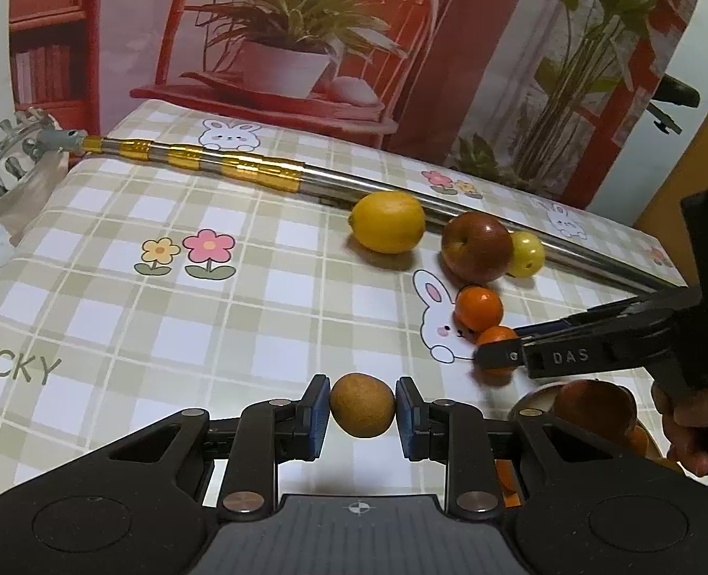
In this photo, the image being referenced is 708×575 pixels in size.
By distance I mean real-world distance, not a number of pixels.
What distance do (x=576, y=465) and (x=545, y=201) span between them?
23.00 inches

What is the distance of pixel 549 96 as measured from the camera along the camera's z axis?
616mm

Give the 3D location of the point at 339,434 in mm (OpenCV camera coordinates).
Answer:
(-8, 87, 224)

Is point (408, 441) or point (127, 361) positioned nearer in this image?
point (408, 441)

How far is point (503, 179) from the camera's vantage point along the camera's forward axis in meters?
0.756

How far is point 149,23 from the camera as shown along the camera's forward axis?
460 millimetres

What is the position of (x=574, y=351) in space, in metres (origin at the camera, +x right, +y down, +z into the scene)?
(0.110, 0.032, 0.174)

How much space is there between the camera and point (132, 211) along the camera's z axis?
29.9cm

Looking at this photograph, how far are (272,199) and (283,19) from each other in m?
0.359

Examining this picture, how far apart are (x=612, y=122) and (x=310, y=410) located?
862 mm

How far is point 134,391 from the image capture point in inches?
7.98

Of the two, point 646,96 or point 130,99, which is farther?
point 646,96

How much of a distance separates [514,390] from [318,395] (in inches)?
8.36

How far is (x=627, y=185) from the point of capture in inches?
37.69

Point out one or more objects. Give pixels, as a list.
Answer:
- bowl [527, 402]

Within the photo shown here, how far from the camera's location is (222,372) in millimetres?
230

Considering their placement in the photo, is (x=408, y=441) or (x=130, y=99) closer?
(x=408, y=441)

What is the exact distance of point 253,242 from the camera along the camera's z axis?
0.313 m
